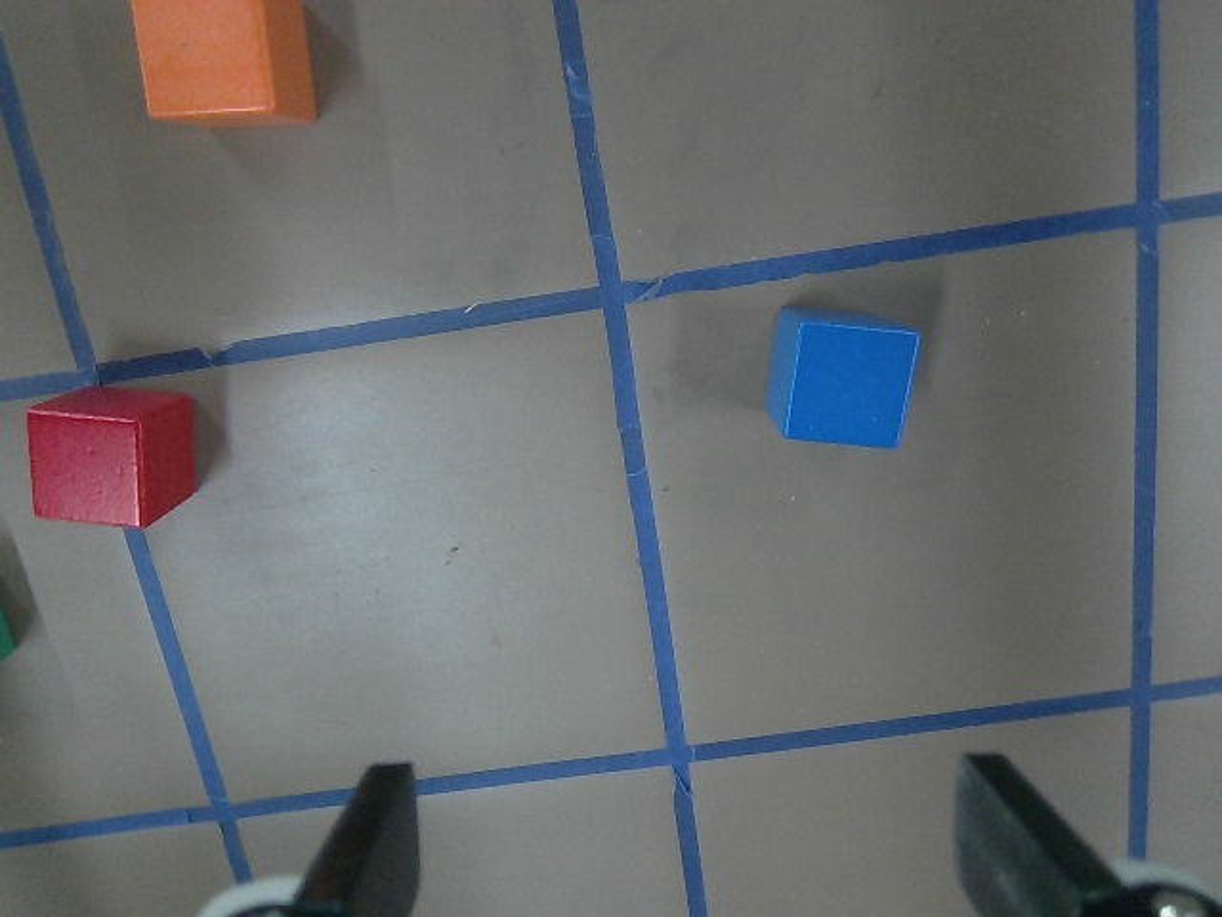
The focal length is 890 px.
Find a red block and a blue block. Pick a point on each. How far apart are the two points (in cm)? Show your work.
Red block: pixel (111, 449), depth ≈ 36.8 cm
Blue block: pixel (842, 367), depth ≈ 35.5 cm
Offset in the image plane ≈ 30.2 cm
Depth offset = 36.8 - 35.5 = 1.3 cm
Total distance = sqrt(offset in the image plane^2 + depth offset^2) = sqrt(30.2^2 + 1.3^2) = 30.2 cm
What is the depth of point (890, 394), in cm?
35.7
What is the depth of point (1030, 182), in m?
0.38
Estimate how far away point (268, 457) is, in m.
0.42
